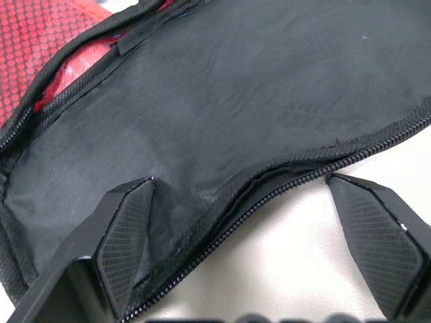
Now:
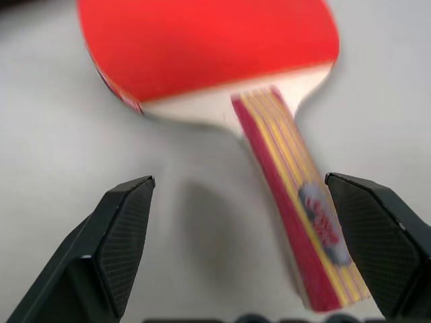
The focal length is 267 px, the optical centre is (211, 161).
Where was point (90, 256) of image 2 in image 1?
on the gripper
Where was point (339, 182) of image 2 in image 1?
on the gripper
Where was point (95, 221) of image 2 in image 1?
on the gripper
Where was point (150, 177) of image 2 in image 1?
on the gripper
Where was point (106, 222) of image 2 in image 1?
on the gripper
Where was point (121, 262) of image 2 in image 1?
on the gripper
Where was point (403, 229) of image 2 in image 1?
on the gripper
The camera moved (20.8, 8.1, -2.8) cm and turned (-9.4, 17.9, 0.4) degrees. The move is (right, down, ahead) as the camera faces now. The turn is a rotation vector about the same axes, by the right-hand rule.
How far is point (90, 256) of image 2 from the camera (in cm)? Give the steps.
Same point in image 1: it moves with the camera, so can't triangulate
Estimated depth ≈ 5.7 cm
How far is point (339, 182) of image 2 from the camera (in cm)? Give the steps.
Same point in image 1: it moves with the camera, so can't triangulate
Estimated depth ≈ 9.4 cm
